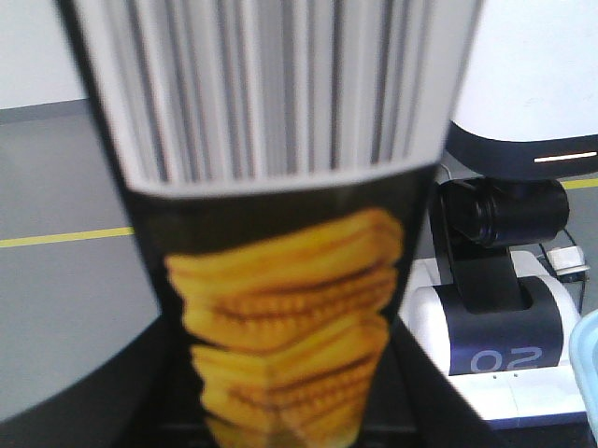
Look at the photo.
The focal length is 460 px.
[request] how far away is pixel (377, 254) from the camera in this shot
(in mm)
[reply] 66
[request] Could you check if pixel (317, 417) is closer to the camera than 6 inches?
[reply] Yes.
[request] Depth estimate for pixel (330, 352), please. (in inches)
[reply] 2.7
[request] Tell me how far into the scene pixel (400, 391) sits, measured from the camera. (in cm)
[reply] 8.2
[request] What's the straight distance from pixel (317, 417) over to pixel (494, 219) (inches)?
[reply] 27.5
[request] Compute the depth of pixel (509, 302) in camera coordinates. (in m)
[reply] 0.879
